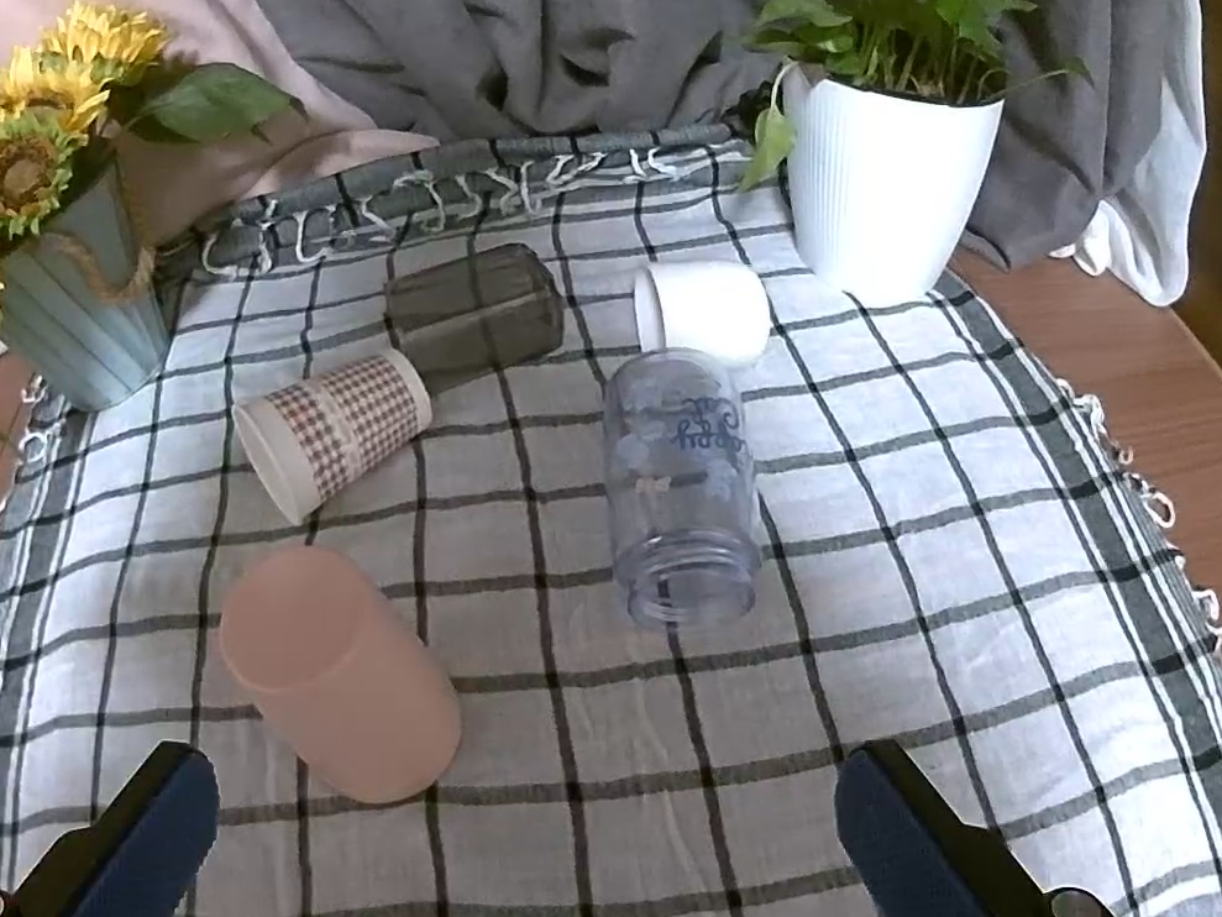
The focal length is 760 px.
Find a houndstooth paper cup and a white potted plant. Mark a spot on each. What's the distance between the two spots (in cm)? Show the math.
Houndstooth paper cup: at (339, 424), depth ≈ 37.6 cm
White potted plant: at (881, 111), depth ≈ 33.1 cm
Difference in the image plane ≈ 33.1 cm
Depth difference = 37.6 − 33.1 = 4.5 cm
Distance = √(difference in the image plane² + depth difference²) = √(33.1² + 4.5²) = 33.4 cm
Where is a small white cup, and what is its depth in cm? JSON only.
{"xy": [709, 307], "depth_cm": 38.1}
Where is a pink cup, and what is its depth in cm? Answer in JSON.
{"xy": [311, 637], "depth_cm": 24.3}
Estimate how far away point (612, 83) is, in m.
0.48
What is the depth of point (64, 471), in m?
0.47
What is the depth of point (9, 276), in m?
0.36
